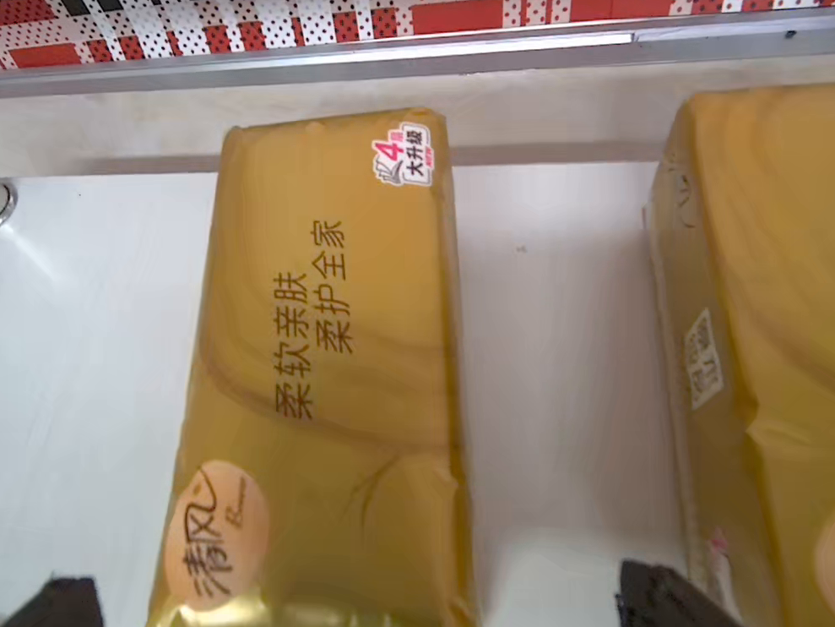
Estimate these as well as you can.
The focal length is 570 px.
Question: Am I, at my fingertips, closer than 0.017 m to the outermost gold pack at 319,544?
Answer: no

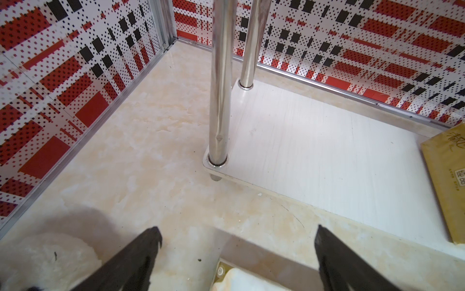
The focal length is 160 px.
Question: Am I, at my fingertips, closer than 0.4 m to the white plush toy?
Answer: yes

